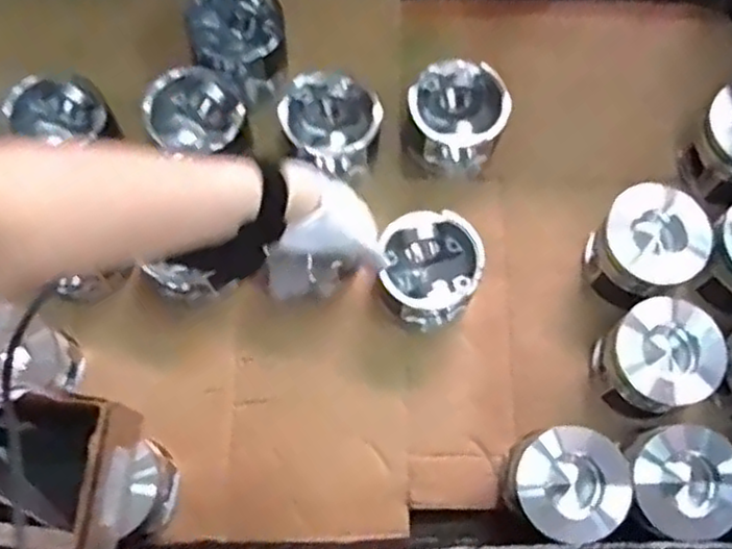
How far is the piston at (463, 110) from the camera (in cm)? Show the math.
Endpoints: (457, 58), (457, 176)
Physical span ≈ 14.1 cm
Apparent span = 176 - 58 = 118 px
Focal length ≈ 740 px
Distance from the camera = focal length * physical span / apparent span = 740 * 14.1 / 118 = 88.4 cm
